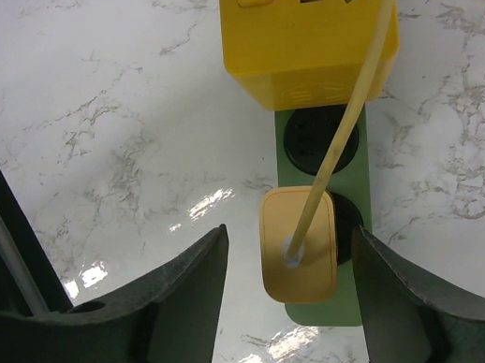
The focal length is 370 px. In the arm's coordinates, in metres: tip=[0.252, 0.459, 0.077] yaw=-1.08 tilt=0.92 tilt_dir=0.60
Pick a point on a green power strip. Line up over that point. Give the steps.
Green power strip: pixel (360, 162)
Where the gripper would land: (288, 238)
Offset right in the picture ≈ 0.030 m
Offset up in the picture ≈ 0.034 m
Picture right, in the arm's axes = (cos(yaw), sin(yaw)) = (cos(-1.08), sin(-1.08)) = (0.471, -0.882)
Picture up, in the arm's axes = (-sin(yaw), cos(yaw)) = (0.882, 0.471)
Move = offset right × picture right + offset up × picture up = 0.030 × (0.471, -0.882) + 0.034 × (0.882, 0.471) = (0.044, -0.010) m
New position = tip + move = (0.252, 0.459) + (0.044, -0.010) = (0.296, 0.449) m
Distance to move = √(0.044² + (-0.010)²) = 0.045 m
Lined up before the move (within 0.02 m)? 0.045 ≥ 0.02, so no
